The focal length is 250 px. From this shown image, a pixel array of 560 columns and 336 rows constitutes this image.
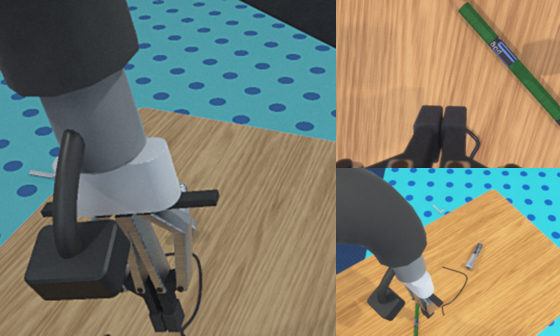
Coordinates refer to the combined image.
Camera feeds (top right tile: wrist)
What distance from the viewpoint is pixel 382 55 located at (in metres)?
0.19

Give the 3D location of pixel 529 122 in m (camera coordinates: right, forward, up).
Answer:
(0.056, 0.167, -0.027)

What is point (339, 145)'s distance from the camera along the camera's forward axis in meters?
0.23

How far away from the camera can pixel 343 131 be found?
220mm

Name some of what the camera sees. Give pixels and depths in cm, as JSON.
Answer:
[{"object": "pencil", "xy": [513, 63], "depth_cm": 15.0}]

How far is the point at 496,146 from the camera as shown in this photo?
0.589 feet

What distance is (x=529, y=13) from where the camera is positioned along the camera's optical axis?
0.15m

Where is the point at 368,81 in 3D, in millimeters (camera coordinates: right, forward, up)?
(-62, 197, 2)

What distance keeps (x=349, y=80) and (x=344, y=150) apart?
0.222 ft

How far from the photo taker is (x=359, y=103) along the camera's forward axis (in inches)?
8.11

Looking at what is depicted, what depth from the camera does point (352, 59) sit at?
0.20 meters

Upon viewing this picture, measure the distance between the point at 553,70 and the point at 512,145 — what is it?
0.06m

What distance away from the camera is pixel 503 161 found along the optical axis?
0.595 ft
